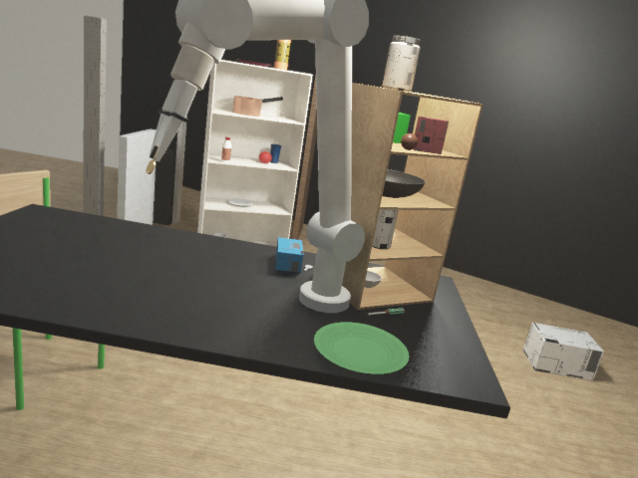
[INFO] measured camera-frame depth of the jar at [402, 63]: 1.25 meters
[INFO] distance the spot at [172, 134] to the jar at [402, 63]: 0.64 meters
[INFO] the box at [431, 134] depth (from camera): 1.27 meters
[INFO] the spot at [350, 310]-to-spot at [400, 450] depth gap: 0.77 meters
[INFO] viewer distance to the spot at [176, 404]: 2.14 meters
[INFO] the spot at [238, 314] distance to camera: 1.20 meters
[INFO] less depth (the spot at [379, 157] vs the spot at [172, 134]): The spot at [172, 134]
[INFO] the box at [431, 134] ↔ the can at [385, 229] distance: 0.28 meters
